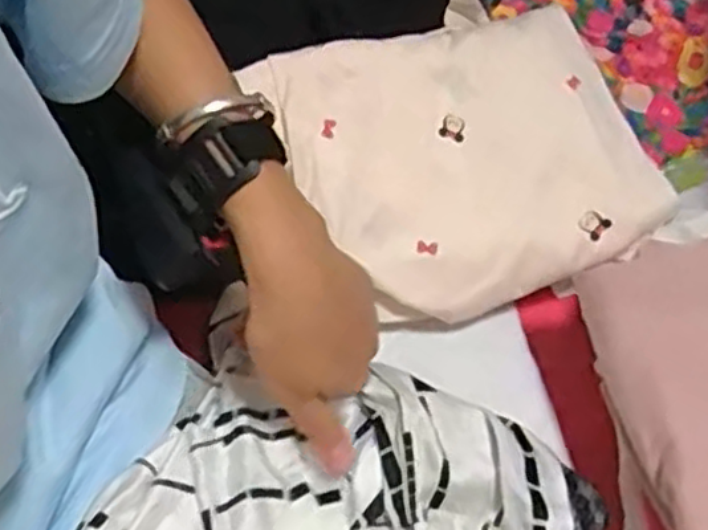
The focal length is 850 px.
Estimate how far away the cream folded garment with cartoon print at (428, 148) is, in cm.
57.9
